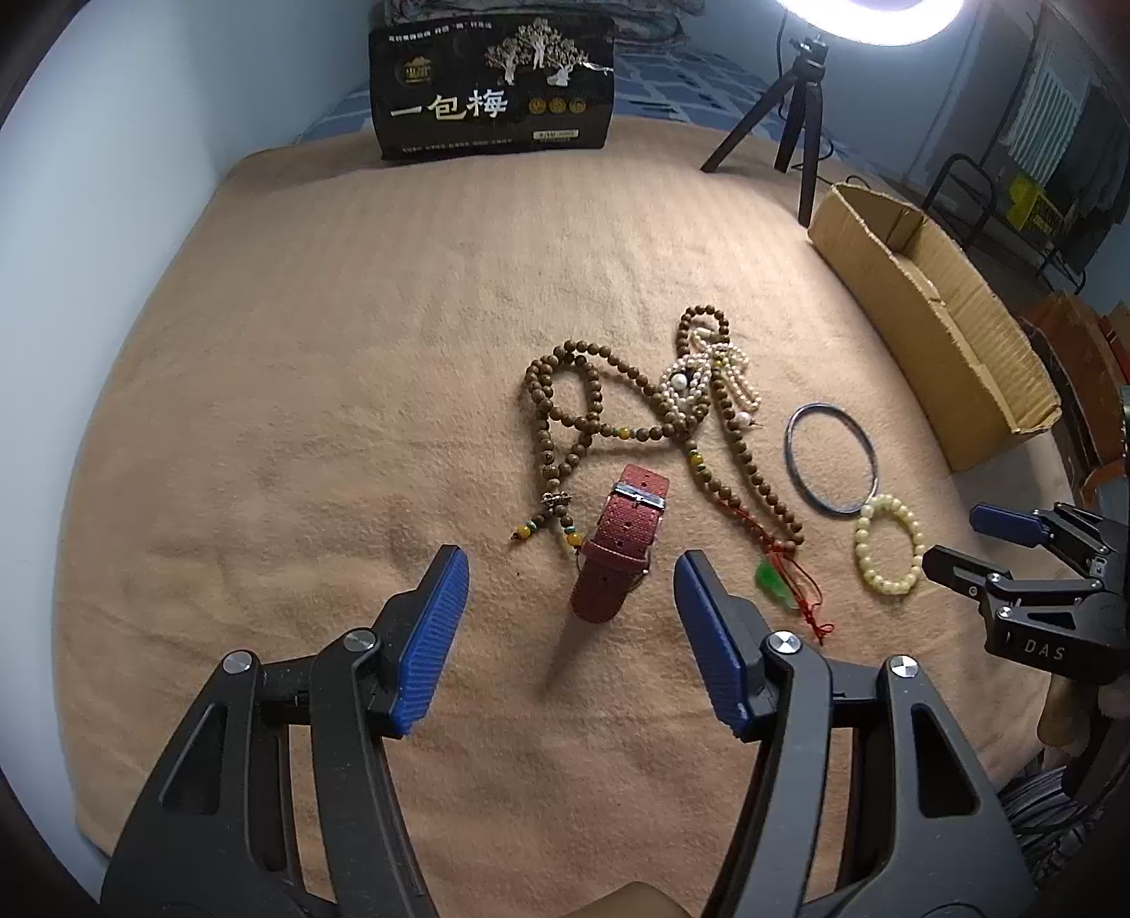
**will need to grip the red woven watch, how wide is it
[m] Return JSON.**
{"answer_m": 0.020}

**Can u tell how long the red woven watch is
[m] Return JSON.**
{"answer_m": 0.060}

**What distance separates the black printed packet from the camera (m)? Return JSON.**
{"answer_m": 0.301}

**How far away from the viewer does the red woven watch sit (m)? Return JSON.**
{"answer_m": 0.138}

